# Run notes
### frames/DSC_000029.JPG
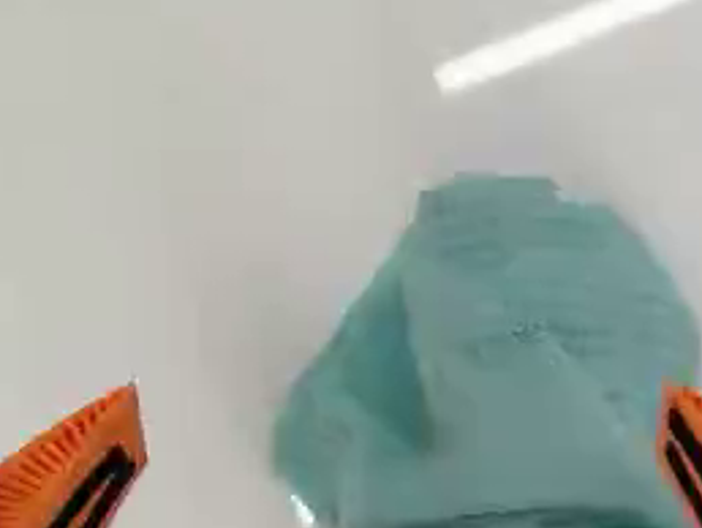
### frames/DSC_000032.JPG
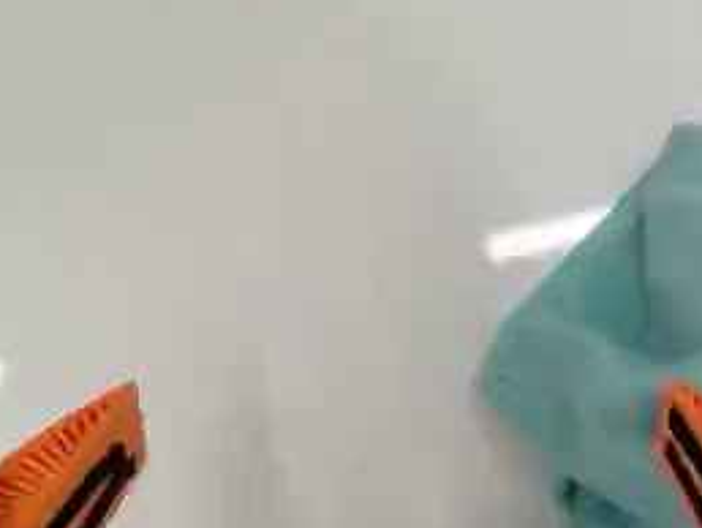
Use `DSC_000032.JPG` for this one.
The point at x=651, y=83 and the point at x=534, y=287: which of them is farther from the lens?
the point at x=651, y=83
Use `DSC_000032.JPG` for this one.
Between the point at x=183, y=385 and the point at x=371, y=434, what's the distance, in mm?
83 millimetres
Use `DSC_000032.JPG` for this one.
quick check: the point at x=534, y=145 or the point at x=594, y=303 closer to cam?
the point at x=594, y=303
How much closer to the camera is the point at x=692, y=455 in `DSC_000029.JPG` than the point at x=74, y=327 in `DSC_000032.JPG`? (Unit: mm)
145 millimetres
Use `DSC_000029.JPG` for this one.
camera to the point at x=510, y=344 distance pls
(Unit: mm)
217 millimetres
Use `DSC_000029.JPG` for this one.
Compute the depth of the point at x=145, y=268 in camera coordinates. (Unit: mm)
309 millimetres
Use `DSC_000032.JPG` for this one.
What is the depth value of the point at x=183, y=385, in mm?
284 millimetres
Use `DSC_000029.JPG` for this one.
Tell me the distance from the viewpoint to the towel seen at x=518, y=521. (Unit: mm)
221 millimetres
